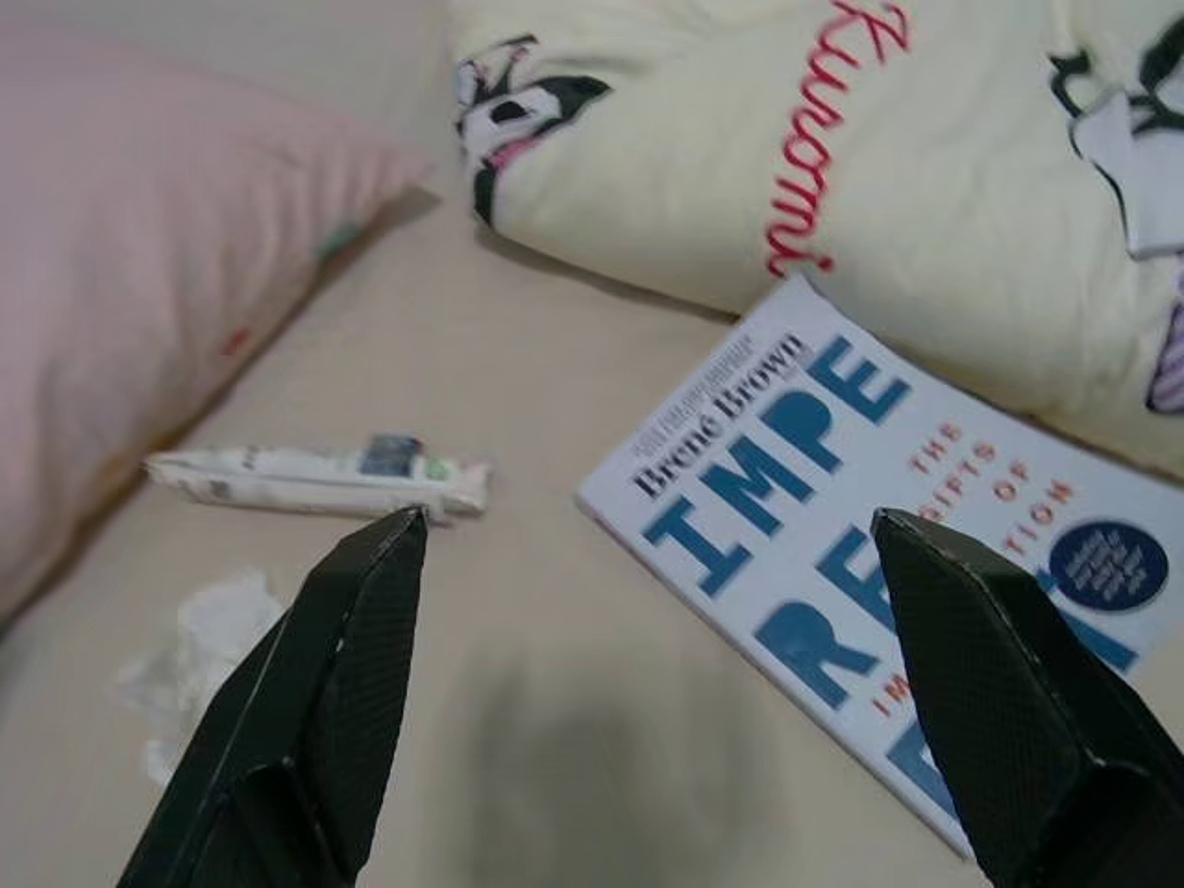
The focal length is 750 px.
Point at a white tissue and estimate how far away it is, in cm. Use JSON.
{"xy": [171, 685], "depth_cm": 28.9}
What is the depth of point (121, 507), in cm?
33.4
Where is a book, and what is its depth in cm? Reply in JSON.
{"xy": [746, 491], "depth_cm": 31.5}
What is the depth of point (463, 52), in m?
0.46
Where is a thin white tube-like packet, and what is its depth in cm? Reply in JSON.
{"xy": [372, 481], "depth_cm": 32.2}
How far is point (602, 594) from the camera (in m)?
0.31
